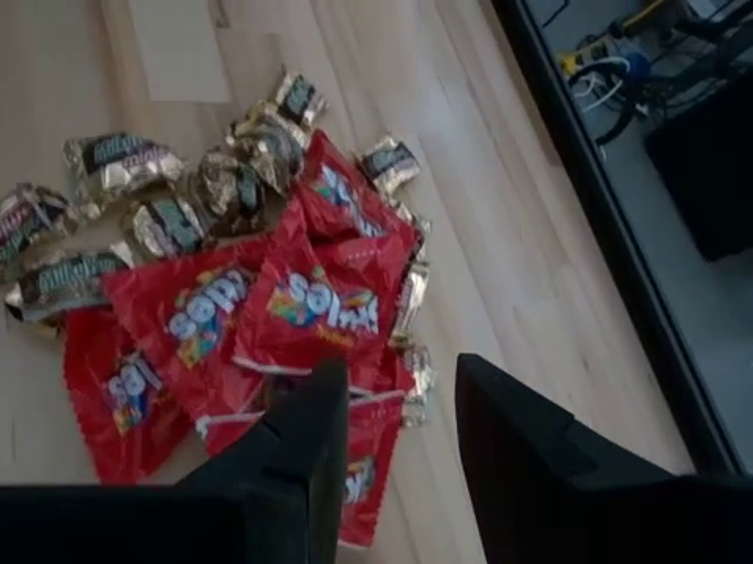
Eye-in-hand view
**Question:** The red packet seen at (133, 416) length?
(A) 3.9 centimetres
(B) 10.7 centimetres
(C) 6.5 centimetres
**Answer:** (C) 6.5 centimetres

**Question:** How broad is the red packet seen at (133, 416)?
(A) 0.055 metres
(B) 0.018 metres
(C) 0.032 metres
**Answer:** (C) 0.032 metres

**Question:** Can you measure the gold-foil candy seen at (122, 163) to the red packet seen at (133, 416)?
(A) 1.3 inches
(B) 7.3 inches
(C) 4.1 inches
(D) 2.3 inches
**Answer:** (C) 4.1 inches

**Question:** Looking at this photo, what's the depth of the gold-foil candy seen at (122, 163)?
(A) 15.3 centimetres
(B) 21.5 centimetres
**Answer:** (B) 21.5 centimetres

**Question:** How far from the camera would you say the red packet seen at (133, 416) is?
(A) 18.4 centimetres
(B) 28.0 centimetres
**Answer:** (A) 18.4 centimetres

